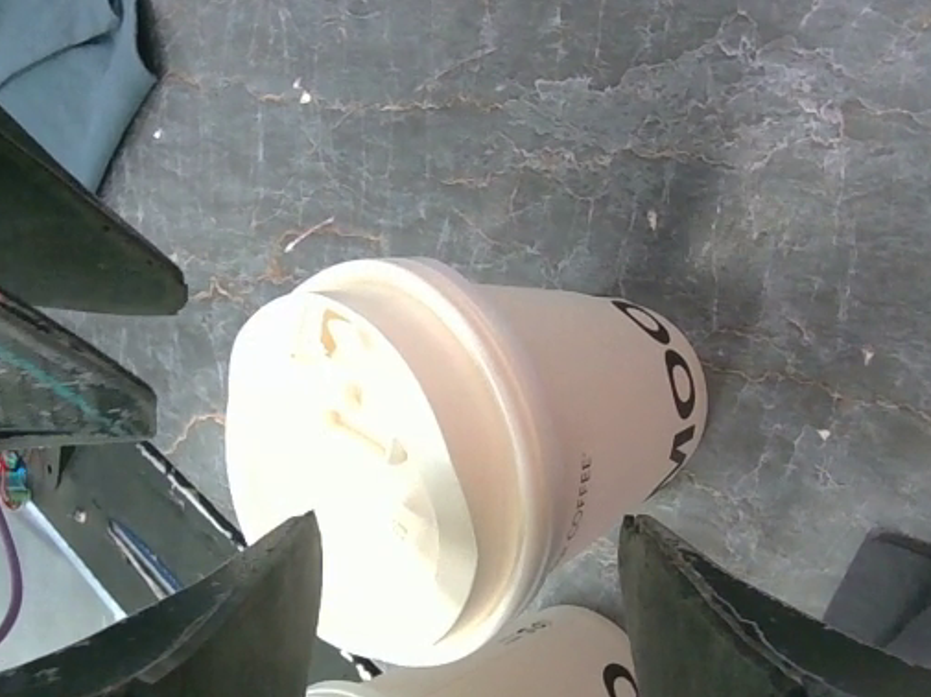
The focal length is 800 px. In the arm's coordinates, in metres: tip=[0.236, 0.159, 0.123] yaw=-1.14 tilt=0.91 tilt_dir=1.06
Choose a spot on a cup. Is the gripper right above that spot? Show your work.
Cup: pixel (461, 412)
Where the gripper would land: (468, 531)
Gap right in the picture ≈ 0.002 m
Gap up in the picture ≈ 0.023 m
Picture right, in the arm's axes = (cos(yaw), sin(yaw)) = (cos(-1.14), sin(-1.14)) = (0.418, -0.909)
Picture up, in the arm's axes = (-sin(yaw), cos(yaw)) = (0.909, 0.418)
Move = gap right × picture right + gap up × picture up = 0.002 × (0.418, -0.909) + 0.023 × (0.909, 0.418) = (0.022, 0.008) m
New position = tip + move = (0.236, 0.159) + (0.022, 0.008) = (0.258, 0.167) m
Length of the move = √(0.022² + 0.008²) = 0.023 m
Lined up (within 0.02 m)? 0.023 ≥ 0.02, so no
